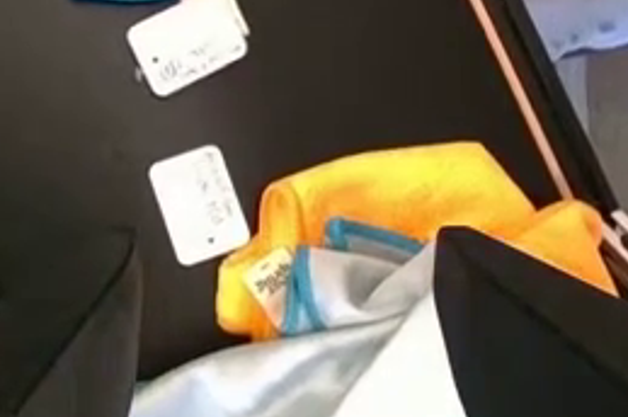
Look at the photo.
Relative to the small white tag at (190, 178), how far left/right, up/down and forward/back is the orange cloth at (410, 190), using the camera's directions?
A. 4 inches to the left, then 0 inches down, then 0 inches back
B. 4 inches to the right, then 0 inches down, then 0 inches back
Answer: B
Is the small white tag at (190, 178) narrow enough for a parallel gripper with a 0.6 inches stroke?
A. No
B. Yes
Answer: A
